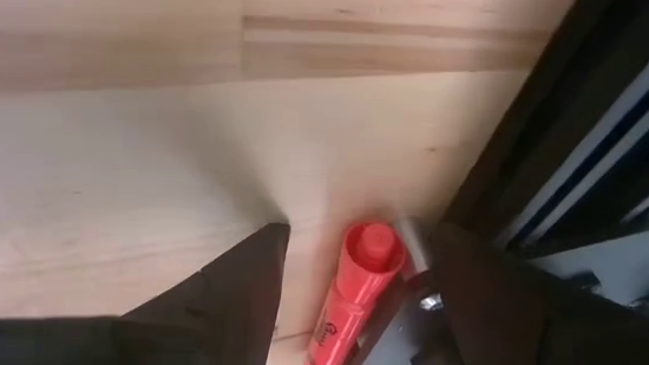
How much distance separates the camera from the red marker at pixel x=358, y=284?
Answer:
117 mm, roughly.
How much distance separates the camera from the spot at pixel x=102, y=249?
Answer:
94 mm, roughly.
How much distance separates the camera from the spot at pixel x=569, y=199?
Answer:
107 mm, roughly.
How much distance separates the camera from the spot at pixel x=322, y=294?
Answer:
151 mm, roughly.
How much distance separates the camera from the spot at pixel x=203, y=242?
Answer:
104 mm, roughly.
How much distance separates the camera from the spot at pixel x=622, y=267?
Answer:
147 mm, roughly.
